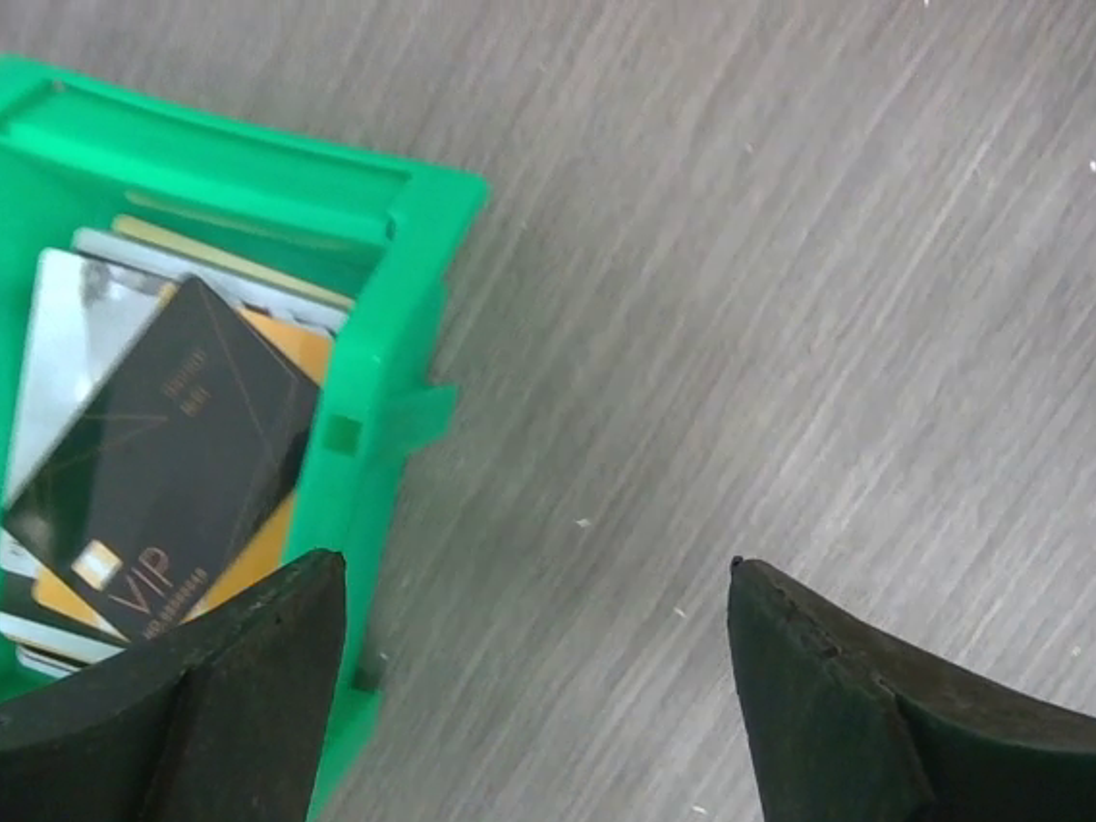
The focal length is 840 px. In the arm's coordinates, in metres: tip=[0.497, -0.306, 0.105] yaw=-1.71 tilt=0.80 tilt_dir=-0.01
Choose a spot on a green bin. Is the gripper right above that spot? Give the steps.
Green bin: pixel (33, 153)
Going straight down, the gripper lands at: (576, 513)
Error right in the image ≈ -0.120 m
Error up in the image ≈ 0.087 m
Image right, in the arm's axes = (cos(yaw), sin(yaw)) = (cos(-1.71), sin(-1.71)) = (-0.139, -0.990)
Image up, in the arm's axes = (-sin(yaw), cos(yaw)) = (0.990, -0.139)
Move = error right * image right + error up * image up = -0.120 * (-0.139, -0.990) + 0.087 * (0.990, -0.139) = (0.103, 0.107) m
Target = tip + move = (0.497, -0.306) + (0.103, 0.107) = (0.600, -0.199) m
Distance to move = sqrt(0.103^2 + 0.107^2) = 0.149 m
Lined up (within 0.02 m)? 0.149 >= 0.02, so no
